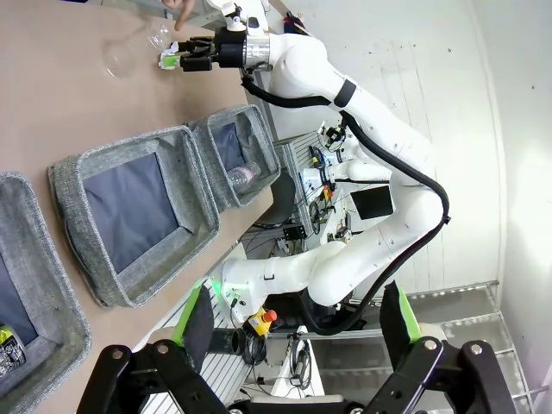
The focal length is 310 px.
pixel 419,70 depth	2.88 m.
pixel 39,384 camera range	0.23 m.
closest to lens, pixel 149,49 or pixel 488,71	Pixel 149,49.
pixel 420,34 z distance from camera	2.74 m.
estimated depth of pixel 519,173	2.46 m.
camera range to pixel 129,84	0.51 m.
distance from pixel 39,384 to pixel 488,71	3.83 m.
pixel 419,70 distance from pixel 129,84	3.22 m.
